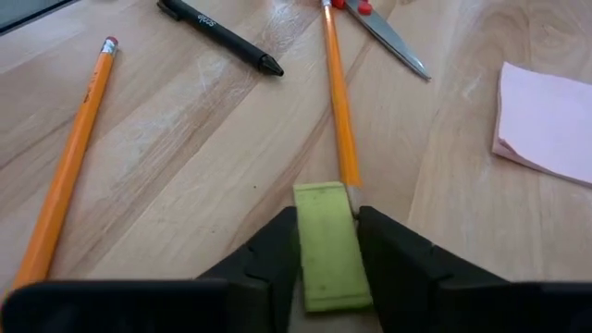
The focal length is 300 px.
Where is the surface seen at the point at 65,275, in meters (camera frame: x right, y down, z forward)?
(-0.065, 0.030, 0.083)

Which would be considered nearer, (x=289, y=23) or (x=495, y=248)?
(x=495, y=248)

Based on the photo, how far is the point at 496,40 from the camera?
0.156 meters

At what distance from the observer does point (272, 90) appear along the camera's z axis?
0.133m

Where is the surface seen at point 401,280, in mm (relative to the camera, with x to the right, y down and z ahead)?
(25, 26, 70)

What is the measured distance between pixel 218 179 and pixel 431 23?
0.146 m

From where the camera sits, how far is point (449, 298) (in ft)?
0.171

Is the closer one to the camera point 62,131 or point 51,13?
point 62,131

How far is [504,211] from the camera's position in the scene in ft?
0.323

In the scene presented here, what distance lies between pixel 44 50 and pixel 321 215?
0.165 metres

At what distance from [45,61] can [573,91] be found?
9.68 inches

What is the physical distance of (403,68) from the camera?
142mm

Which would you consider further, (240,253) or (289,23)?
(289,23)

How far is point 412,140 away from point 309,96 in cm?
4.7

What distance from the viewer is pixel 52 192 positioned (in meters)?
0.096

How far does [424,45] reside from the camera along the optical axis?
0.153 metres

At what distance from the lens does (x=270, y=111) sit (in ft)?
0.411
